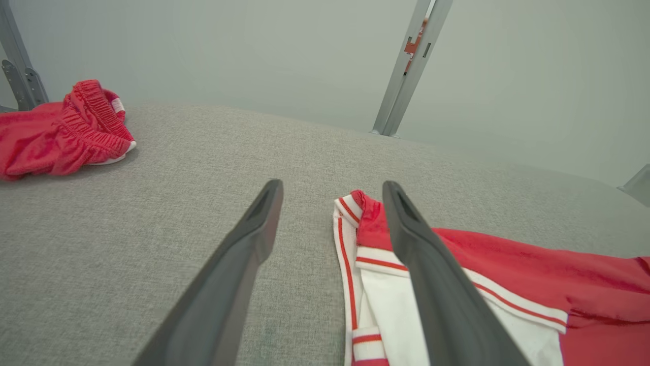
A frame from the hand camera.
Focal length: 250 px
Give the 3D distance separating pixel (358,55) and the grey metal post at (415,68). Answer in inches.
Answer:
6.1 inches.
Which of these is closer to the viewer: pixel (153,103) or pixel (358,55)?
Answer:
Pixel (153,103).
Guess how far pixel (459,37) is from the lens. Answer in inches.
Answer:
23.6 inches.
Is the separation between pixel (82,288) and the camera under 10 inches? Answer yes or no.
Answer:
Yes.
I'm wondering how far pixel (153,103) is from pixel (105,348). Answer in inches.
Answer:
13.5 inches.
